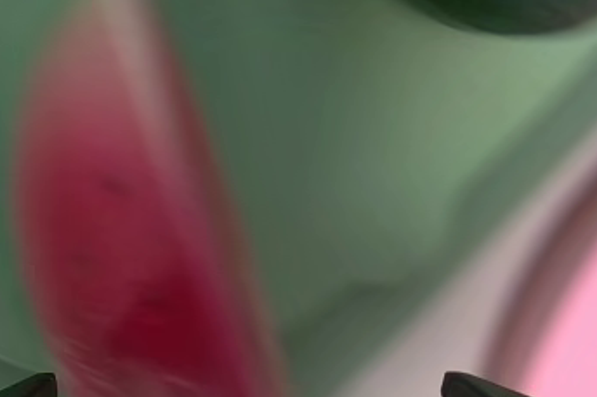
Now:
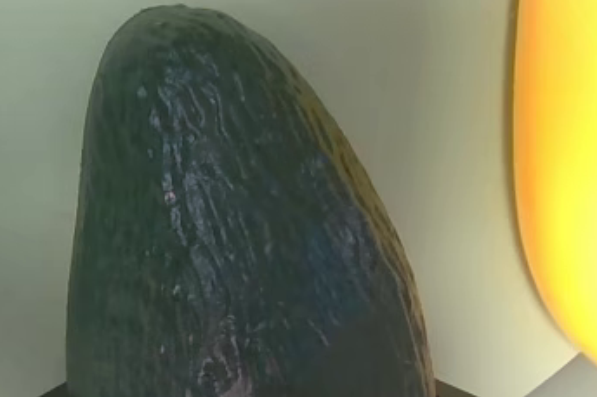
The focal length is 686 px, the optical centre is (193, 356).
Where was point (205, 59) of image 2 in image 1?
out of view
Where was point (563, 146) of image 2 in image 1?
out of view
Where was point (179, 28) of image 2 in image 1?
out of view
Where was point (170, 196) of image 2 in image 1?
out of view
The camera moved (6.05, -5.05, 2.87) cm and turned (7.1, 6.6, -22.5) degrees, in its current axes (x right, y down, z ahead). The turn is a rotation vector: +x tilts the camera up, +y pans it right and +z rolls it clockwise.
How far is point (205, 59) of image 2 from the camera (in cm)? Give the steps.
Same point in image 1: out of view, so can't triangulate
Depth by eye ≈ 9.3 cm
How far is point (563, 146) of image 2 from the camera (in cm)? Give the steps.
Same point in image 1: out of view, so can't triangulate
Depth by eye ≈ 14.4 cm
